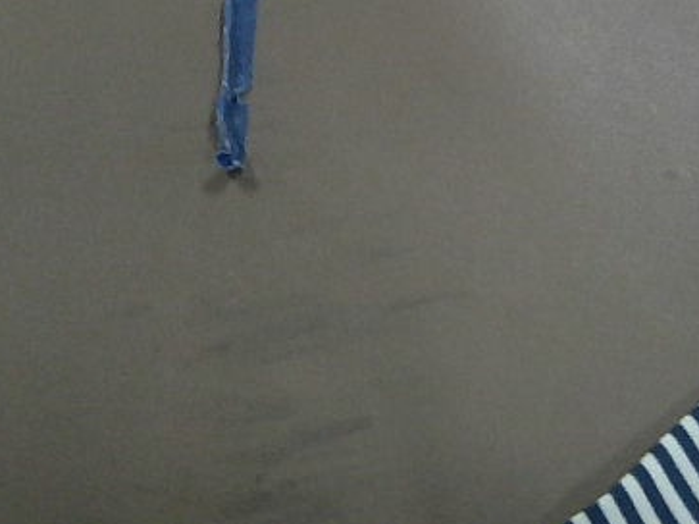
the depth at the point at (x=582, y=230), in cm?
20.3 cm
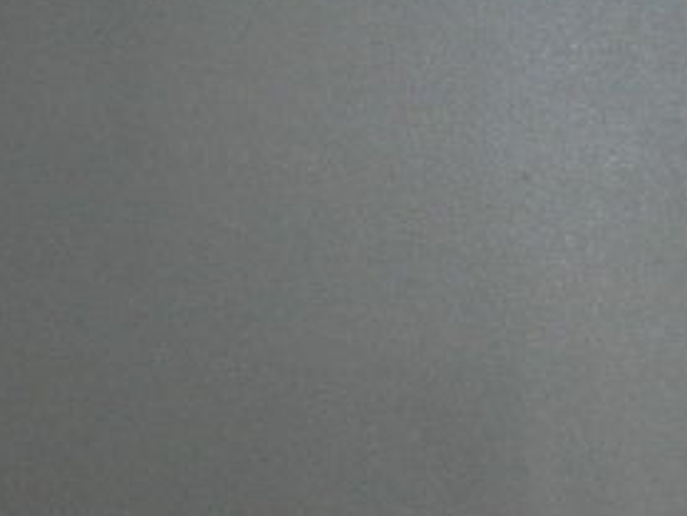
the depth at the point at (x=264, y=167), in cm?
29.4 cm
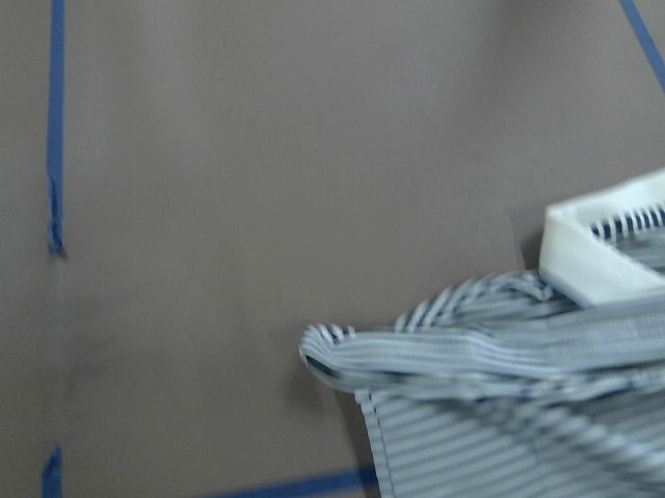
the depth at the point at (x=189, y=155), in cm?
30.1 cm
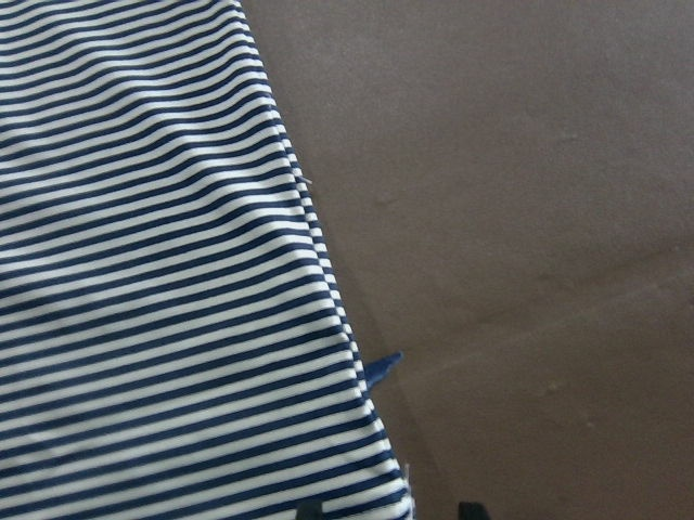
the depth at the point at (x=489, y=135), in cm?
19.2 cm
